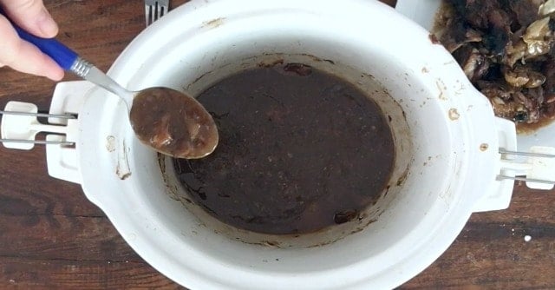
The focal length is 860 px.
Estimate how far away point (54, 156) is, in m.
0.614
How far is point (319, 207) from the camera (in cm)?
70.0
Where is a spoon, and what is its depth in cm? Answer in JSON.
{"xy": [146, 106], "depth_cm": 60.9}
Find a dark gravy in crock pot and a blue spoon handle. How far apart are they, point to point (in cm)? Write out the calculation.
Dark gravy in crock pot: at (290, 152), depth ≈ 70.5 cm
Blue spoon handle: at (51, 49), depth ≈ 58.4 cm
Difference across the image ≈ 17.8 cm
Depth difference = 70.5 − 58.4 = 12.1 cm
Straight-line distance = √(difference across the image² + depth difference²) = √(17.8² + 12.1²) = 21.5 cm
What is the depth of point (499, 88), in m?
0.725
